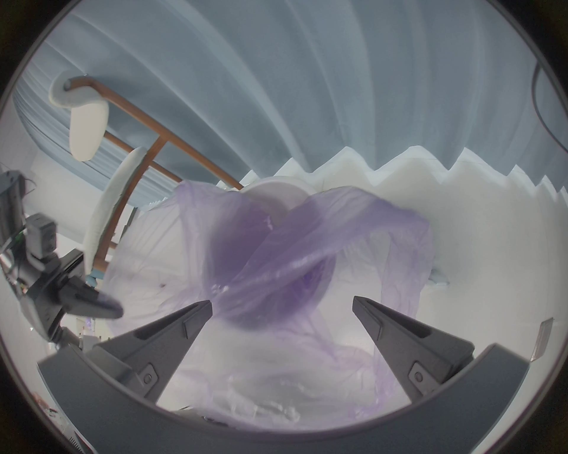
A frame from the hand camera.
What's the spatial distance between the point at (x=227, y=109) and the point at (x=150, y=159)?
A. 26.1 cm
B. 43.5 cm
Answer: A. 26.1 cm
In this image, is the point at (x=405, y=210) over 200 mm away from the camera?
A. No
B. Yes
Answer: B. Yes
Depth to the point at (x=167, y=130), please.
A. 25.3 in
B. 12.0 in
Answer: B. 12.0 in
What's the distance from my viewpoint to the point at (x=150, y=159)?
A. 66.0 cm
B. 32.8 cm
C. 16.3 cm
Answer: B. 32.8 cm
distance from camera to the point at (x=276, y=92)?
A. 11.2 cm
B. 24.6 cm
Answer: B. 24.6 cm
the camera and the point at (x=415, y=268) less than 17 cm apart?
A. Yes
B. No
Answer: B. No
